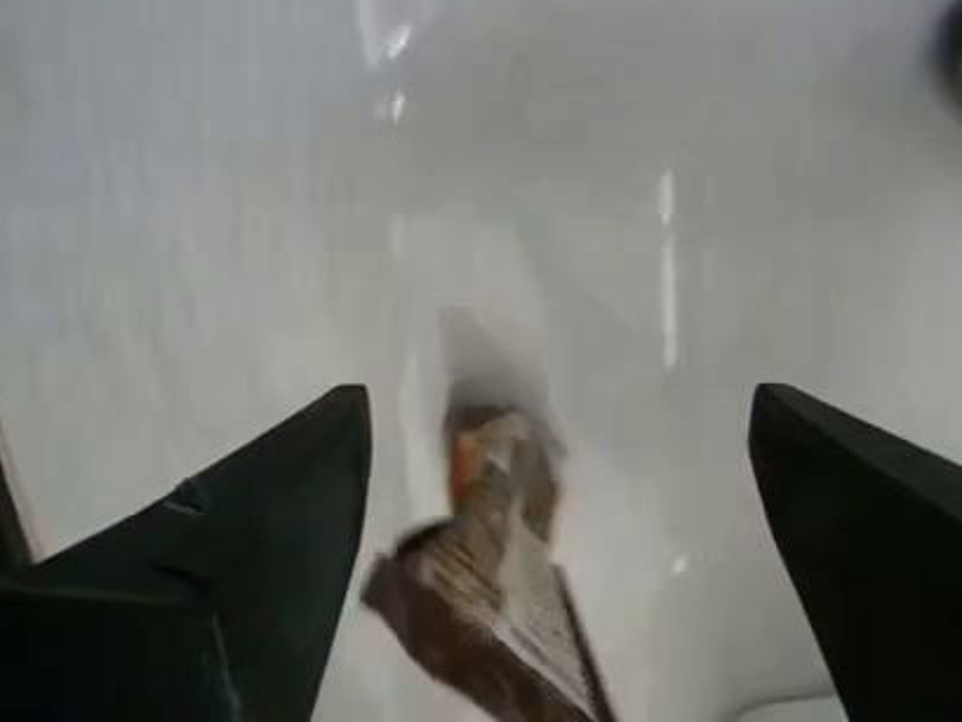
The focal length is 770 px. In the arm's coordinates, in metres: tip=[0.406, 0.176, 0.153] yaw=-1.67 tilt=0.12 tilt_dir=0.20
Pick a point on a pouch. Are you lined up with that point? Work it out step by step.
Pouch: at (490, 567)
Spot straight below the gripper: (555, 239)
Offset right in the image ~ -0.018 m
Offset up in the image ~ -0.076 m
Image right, in the arm's axes = (cos(yaw), sin(yaw)) = (cos(-1.67), sin(-1.67)) = (-0.099, -0.995)
Image up, in the arm's axes = (-sin(yaw), cos(yaw)) = (0.995, -0.099)
Move = offset right * image right + offset up * image up = -0.018 * (-0.099, -0.995) + (-0.076) * (0.995, -0.099) = (-0.074, 0.025) m
Target = tip + move = (0.406, 0.176) + (-0.074, 0.025) = (0.332, 0.201) m
Distance to move = sqrt((-0.074)**2 + 0.025**2) = 0.078 m
Lined up (within 0.02 m)? 0.078 >= 0.02, so no
